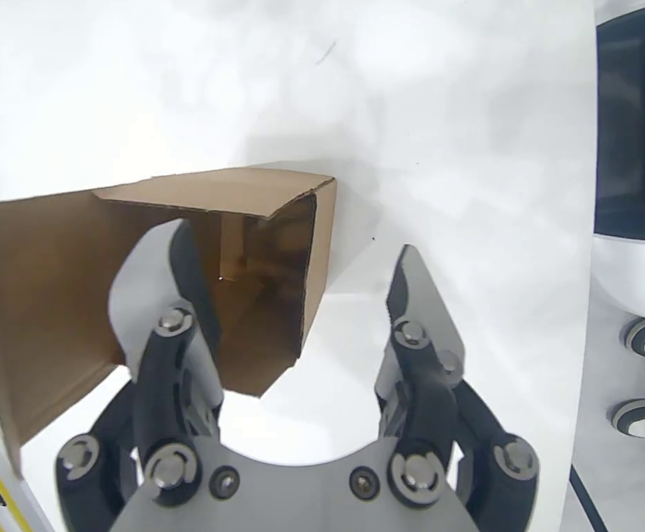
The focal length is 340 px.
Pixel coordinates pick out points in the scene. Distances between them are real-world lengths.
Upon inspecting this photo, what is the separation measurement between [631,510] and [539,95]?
1.472m

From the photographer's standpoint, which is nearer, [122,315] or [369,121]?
[122,315]

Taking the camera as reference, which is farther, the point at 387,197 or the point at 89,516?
the point at 387,197

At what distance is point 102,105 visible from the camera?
219mm

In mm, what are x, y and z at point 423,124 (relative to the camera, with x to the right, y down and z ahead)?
(59, -83, 196)

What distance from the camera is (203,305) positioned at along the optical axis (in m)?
0.105

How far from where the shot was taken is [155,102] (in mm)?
214

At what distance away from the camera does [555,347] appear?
0.229 m

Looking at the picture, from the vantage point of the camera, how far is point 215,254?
0.232 m

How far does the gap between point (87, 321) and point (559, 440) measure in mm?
312

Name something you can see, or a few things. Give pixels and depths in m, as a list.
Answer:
- brown carton [51,291]: 0.100 m

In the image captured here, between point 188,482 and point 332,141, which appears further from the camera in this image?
point 332,141

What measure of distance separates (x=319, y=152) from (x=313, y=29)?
7.1cm

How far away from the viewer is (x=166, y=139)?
0.725 ft

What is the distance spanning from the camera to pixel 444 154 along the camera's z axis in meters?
0.200

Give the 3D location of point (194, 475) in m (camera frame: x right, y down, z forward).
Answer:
(-0.022, 0.037, 0.057)

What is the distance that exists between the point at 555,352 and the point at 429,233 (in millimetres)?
118

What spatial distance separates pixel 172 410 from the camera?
0.069 m
